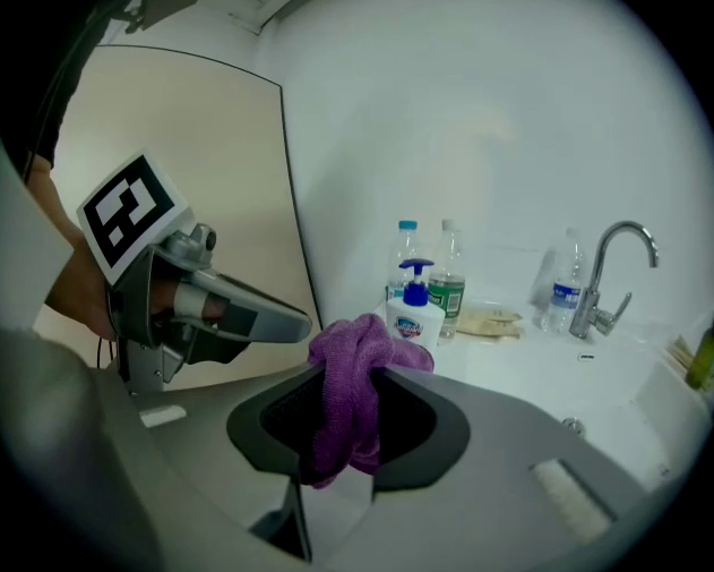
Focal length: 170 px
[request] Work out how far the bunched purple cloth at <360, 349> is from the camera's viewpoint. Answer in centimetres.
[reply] About 9 centimetres
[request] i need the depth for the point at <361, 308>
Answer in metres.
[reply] About 0.58 metres
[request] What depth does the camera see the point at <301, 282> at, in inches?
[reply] About 24 inches
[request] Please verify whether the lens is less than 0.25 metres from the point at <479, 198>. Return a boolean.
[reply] False
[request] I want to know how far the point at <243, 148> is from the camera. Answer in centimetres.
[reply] About 43 centimetres
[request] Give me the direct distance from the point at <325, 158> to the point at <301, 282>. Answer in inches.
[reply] About 18 inches
